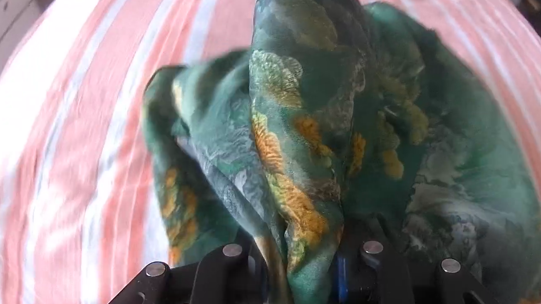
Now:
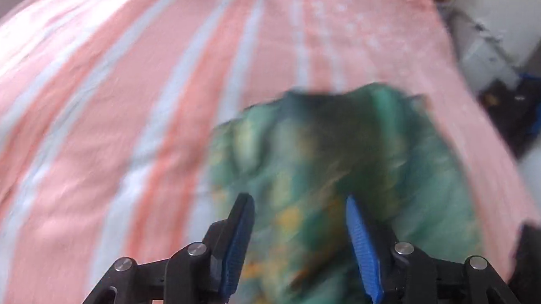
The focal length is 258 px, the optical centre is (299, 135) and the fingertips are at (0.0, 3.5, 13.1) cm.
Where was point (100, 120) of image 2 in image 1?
[73, 138]
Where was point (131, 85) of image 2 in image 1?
[95, 95]
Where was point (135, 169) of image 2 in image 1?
[103, 173]
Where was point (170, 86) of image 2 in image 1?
[129, 81]
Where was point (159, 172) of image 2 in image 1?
[120, 171]
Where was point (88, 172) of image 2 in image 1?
[70, 187]
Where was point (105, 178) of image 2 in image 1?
[81, 189]
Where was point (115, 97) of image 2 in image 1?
[83, 112]
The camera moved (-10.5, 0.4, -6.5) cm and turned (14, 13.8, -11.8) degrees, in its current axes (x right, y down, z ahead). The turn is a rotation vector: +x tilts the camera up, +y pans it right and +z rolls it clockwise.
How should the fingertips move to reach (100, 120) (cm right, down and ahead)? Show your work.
Same point in image 1: (73, 138)
Lens distortion: too large to triangulate
Depth by eye ≈ 21.9 cm
Right of the camera ≈ -21.7 cm
Down from the camera ≈ -1.6 cm
From the fingertips = (right, down, depth) - fingertips = (-21.7, -1.6, 21.9) - (0.0, 3.5, 13.1) = (-21.7, -5.1, 8.8) cm
If I closed now, would that point be between the fingertips? no
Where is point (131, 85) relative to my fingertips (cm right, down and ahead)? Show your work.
Same point in image 1: (95, 95)
Lens distortion: too large to triangulate
Depth by eye ≈ 26.5 cm
Right of the camera ≈ -20.8 cm
Down from the camera ≈ -6.2 cm
From the fingertips = (right, down, depth) - fingertips = (-20.8, -6.2, 26.5) - (0.0, 3.5, 13.1) = (-20.8, -9.7, 13.4) cm
If I closed now, would that point be between the fingertips? no
